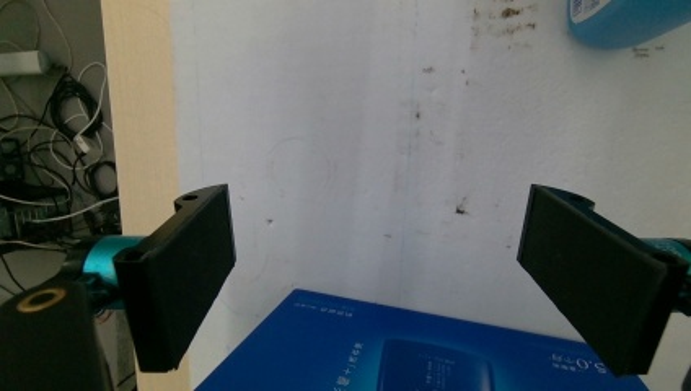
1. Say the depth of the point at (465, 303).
around 26.7 centimeters
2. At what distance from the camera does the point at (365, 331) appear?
around 24.5 centimeters
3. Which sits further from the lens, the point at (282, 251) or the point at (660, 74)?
the point at (282, 251)
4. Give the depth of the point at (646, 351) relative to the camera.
around 6.6 centimeters
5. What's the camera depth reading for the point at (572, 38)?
around 22.1 centimeters
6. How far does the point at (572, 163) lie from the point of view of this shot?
around 23.2 centimeters
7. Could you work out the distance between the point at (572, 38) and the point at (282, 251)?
around 25.8 centimeters
